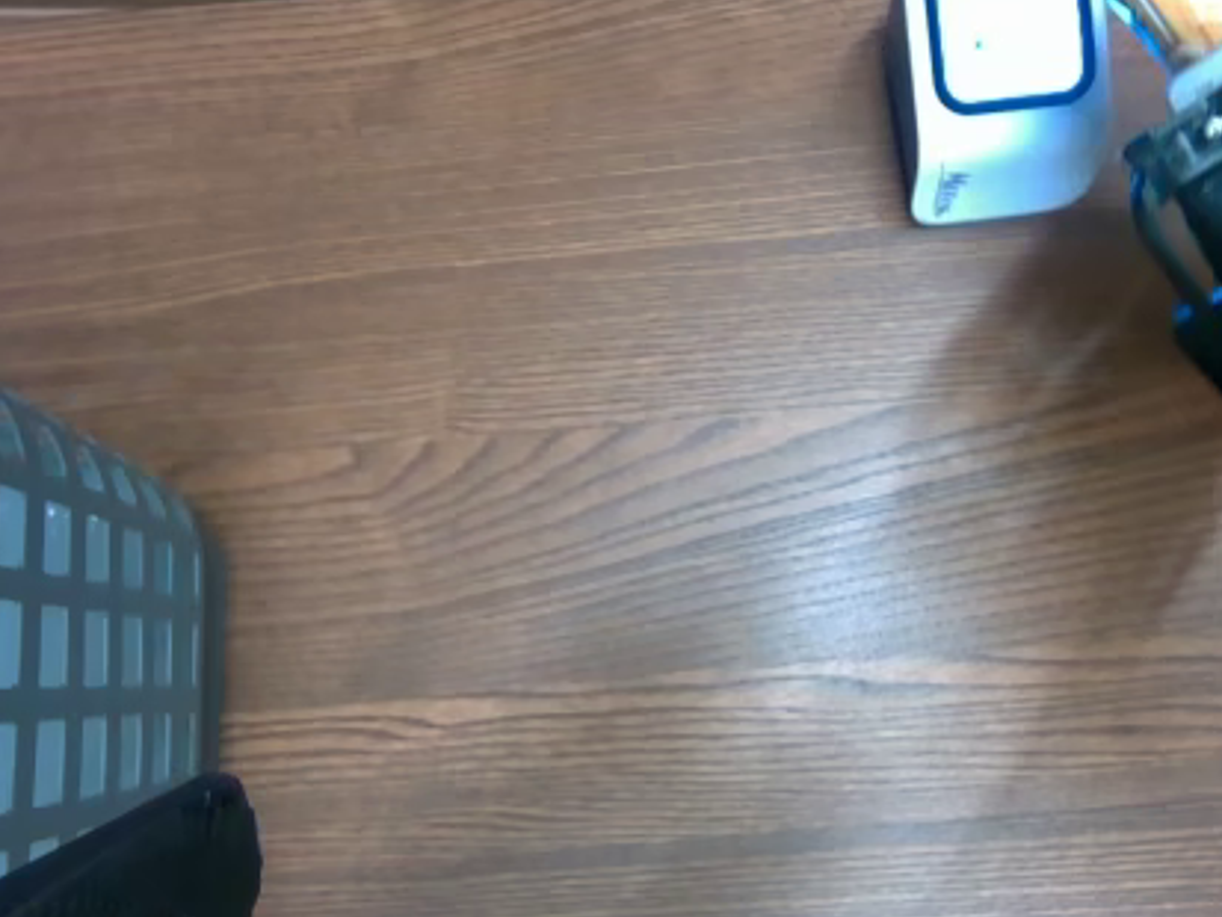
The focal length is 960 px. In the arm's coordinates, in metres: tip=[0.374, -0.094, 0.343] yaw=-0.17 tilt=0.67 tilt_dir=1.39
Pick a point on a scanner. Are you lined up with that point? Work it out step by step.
Scanner: pixel (1004, 75)
Spot straight below the gripper: (735, 732)
Error right in the picture ~ 0.117 m
Error up in the picture ~ 0.287 m
Picture right, in the arm's axes = (cos(yaw), sin(yaw)) = (cos(-0.17), sin(-0.17)) = (0.986, -0.169)
Picture up, in the arm's axes = (-sin(yaw), cos(yaw)) = (0.169, 0.986)
Move = error right * picture right + error up * picture up = 0.117 * (0.986, -0.169) + 0.287 * (0.169, 0.986) = (0.164, 0.263) m
Goal = tip + move = (0.374, -0.094) + (0.164, 0.263) = (0.538, 0.169) m
Length of the move = sqrt(0.164**2 + 0.263**2) = 0.310 m
Lined up (within 0.02 m)? 0.310 >= 0.02, so no
